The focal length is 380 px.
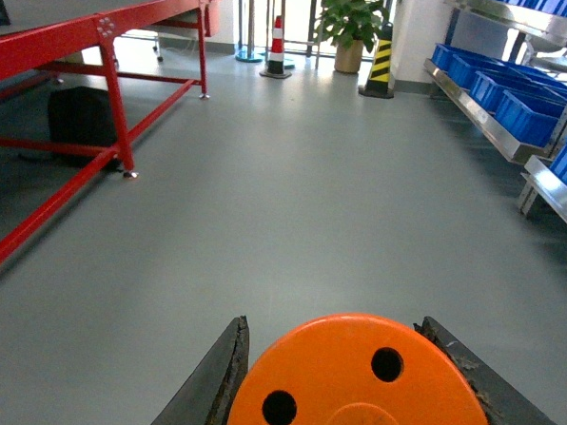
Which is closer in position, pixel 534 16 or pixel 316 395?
pixel 316 395

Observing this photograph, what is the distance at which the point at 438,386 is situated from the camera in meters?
0.065

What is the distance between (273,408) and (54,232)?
1.916m

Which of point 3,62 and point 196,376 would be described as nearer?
point 196,376

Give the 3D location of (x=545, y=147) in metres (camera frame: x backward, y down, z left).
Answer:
(-1.942, -0.337, -1.360)

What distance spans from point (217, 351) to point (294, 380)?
0.050 ft

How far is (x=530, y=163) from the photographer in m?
1.825

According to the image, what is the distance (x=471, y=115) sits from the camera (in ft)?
8.147

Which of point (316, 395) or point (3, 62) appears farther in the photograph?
point (3, 62)

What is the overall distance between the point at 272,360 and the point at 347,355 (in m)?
0.014

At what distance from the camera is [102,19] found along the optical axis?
1.667 meters

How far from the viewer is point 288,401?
0.219ft

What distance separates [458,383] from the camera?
69 mm

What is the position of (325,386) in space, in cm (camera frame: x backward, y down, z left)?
(-6.5, 3.0, -0.7)

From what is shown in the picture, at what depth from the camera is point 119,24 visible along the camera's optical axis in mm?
1817

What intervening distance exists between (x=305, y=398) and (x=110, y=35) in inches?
79.54

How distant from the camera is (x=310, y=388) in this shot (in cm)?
6.5

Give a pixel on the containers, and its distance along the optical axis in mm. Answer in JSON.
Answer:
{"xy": [520, 115], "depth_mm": 2038}

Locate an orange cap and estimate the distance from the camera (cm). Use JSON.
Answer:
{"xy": [354, 386], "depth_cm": 6.5}
